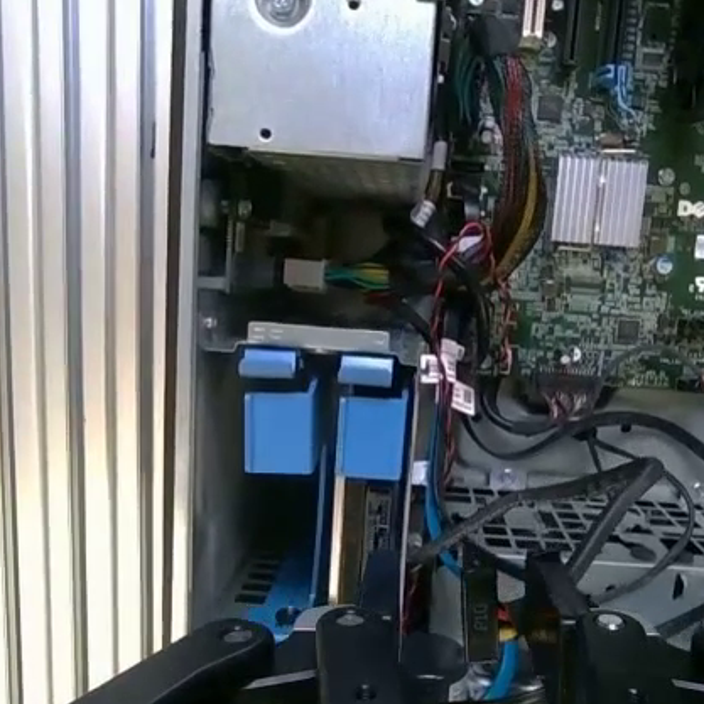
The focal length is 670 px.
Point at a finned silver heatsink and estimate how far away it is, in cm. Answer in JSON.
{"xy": [600, 196], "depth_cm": 32.6}
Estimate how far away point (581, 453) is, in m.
0.361
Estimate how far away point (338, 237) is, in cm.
33.1
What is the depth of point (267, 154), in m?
0.195
